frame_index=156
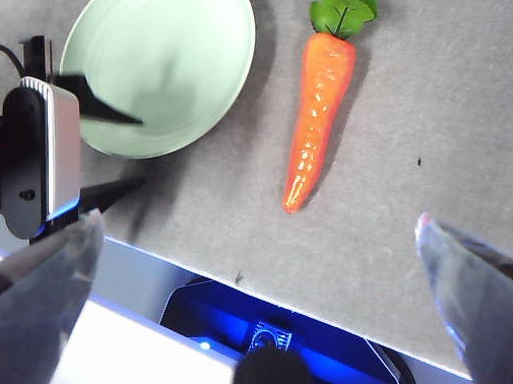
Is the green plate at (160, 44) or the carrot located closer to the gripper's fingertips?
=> The carrot
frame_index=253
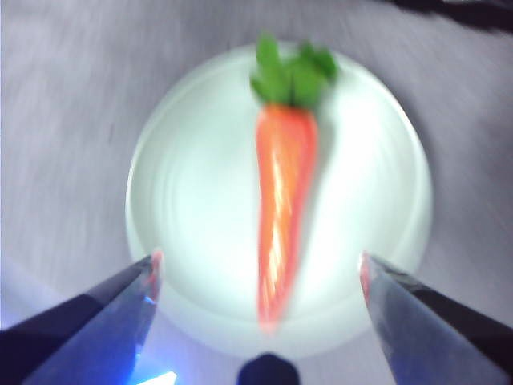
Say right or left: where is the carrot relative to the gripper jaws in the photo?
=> Right
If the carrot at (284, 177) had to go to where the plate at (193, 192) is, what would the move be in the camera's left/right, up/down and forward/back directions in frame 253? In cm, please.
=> Left: 6.7 cm, down: 1.0 cm and forward: 5.4 cm
